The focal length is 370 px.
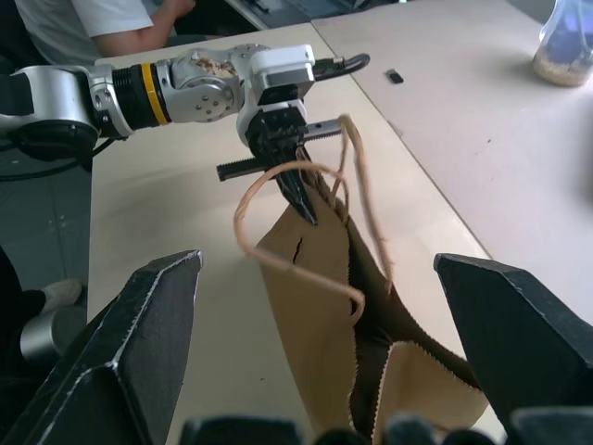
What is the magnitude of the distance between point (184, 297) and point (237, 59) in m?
0.27

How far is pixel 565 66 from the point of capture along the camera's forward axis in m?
0.52

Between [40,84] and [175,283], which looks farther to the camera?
[40,84]

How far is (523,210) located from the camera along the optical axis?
0.39 m

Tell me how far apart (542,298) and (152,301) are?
0.244ft

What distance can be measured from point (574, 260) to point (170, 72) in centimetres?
41.4

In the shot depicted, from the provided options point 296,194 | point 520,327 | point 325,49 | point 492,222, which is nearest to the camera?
point 520,327

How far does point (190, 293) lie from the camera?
9.4cm

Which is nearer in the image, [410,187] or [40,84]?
[40,84]

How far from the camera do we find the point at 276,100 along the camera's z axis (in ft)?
0.93

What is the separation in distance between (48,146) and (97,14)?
578 mm

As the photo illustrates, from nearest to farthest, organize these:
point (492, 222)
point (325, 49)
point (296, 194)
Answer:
point (296, 194), point (492, 222), point (325, 49)

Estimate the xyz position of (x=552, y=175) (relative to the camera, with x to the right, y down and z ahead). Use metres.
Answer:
(0.301, -0.055, 0.421)

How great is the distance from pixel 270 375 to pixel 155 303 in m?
0.24

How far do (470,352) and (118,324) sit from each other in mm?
77

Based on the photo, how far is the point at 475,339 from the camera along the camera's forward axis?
8.4 cm

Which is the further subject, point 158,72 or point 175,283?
point 158,72

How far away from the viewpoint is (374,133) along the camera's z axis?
1.562 feet

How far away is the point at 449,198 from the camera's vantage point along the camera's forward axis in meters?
0.41

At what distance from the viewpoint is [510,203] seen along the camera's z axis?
399 millimetres

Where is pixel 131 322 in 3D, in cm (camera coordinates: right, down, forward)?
(-2.8, 1.7, 6.4)

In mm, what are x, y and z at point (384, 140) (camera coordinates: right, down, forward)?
(116, -105, 467)

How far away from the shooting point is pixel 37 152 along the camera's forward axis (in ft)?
0.99
